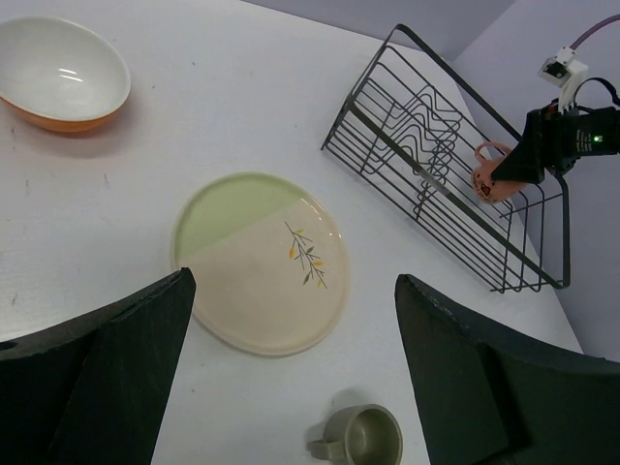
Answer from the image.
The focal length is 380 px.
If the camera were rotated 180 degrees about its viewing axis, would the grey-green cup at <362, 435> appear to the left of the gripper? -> yes
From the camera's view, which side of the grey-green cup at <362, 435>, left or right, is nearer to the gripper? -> left
